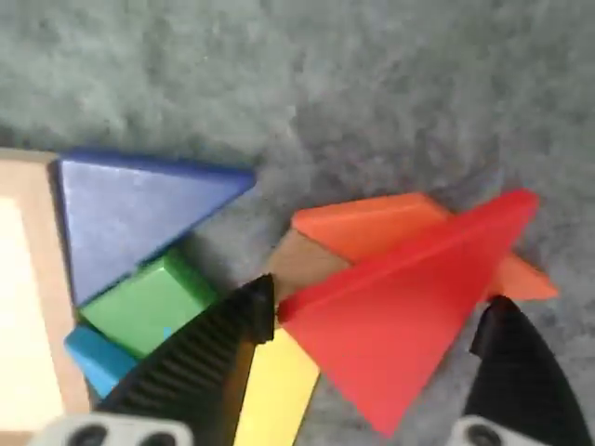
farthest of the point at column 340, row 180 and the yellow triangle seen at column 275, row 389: the yellow triangle seen at column 275, row 389
